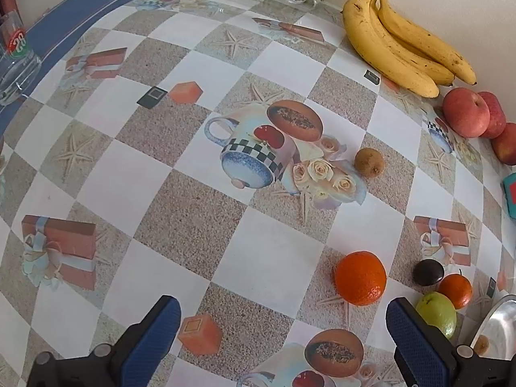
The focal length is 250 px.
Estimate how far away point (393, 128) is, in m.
0.234
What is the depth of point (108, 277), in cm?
14.6
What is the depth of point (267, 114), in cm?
20.3
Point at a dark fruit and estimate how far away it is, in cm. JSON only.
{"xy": [428, 272], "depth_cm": 18.8}
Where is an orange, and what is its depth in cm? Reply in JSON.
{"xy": [361, 276], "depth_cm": 15.9}
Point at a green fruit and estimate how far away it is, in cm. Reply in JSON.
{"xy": [435, 307], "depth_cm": 17.0}
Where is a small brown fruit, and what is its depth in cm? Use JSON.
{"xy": [370, 163], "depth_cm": 19.3}
